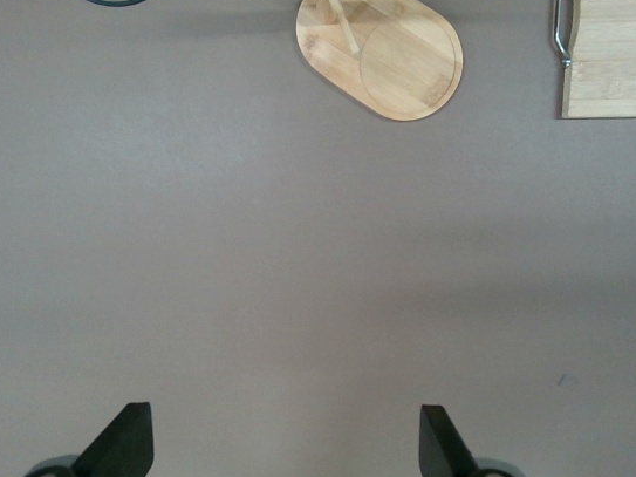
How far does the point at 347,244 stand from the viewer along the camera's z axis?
616 millimetres

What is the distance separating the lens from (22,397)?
2.142 ft

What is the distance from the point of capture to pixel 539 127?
592 mm

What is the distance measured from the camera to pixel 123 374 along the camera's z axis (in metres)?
0.645

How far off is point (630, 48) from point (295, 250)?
0.482 metres

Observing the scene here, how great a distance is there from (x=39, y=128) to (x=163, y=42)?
0.203 m

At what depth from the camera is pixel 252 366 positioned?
0.640 metres

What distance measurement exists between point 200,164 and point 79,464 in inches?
20.76

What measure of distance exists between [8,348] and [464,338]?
0.655 m

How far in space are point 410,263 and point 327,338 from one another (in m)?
0.155

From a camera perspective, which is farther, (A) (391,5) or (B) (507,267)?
(B) (507,267)

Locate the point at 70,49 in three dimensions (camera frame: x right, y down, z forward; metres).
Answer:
(-0.320, -0.244, 0.592)

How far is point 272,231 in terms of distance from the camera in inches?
24.25

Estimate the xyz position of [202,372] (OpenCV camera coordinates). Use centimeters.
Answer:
(-16.7, 19.2, 64.3)

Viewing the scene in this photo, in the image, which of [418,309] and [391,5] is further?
[418,309]

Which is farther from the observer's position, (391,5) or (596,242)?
(596,242)

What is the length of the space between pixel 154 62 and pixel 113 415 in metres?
0.501

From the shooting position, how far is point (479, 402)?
63.9 centimetres

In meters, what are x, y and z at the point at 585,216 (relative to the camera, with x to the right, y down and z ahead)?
(0.355, -0.029, 0.604)

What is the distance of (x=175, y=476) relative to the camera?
665mm

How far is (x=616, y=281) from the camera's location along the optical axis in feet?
2.015
